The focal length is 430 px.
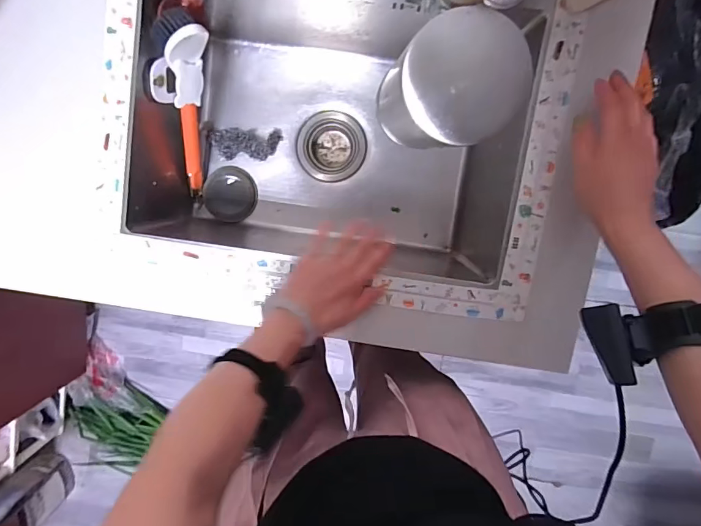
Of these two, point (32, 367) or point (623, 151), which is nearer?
point (623, 151)

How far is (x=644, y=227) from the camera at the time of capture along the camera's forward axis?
404mm

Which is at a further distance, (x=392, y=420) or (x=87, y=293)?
(x=87, y=293)

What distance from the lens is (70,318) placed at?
3.693ft

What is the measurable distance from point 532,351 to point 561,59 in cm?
33.8

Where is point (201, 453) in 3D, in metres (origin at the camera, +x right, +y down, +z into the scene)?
(-0.103, 0.130, 0.290)

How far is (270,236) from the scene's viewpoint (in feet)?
2.341

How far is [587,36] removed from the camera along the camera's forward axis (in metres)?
0.473

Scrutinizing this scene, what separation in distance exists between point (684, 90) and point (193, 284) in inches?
27.20

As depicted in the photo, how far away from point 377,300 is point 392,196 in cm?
23.2

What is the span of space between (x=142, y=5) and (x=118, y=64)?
72 mm

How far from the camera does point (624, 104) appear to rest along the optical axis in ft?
1.387

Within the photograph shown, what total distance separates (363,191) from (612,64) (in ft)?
1.175

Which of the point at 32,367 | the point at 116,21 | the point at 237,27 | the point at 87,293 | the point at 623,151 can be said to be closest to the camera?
the point at 623,151

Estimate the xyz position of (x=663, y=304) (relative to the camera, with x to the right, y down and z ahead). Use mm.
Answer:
(256, 34, 369)

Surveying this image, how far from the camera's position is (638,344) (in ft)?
1.251

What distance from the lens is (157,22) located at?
1.603 ft

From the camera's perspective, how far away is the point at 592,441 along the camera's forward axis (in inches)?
51.06

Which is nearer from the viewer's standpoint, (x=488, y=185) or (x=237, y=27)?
(x=488, y=185)

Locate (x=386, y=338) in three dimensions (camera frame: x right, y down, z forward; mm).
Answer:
(41, 91, 526)

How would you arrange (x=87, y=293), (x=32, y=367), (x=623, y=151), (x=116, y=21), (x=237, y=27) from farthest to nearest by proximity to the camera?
1. (x=32, y=367)
2. (x=237, y=27)
3. (x=87, y=293)
4. (x=116, y=21)
5. (x=623, y=151)

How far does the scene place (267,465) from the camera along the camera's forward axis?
0.410 m

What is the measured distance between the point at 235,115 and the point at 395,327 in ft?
1.384
